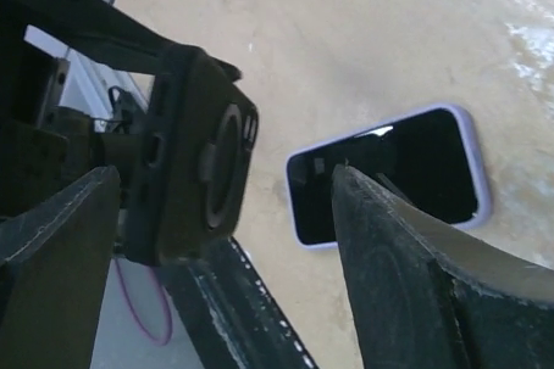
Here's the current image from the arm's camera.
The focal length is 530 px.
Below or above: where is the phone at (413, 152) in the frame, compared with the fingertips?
above
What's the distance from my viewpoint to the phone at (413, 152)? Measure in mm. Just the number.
331
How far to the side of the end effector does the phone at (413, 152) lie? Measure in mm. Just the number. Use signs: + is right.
119
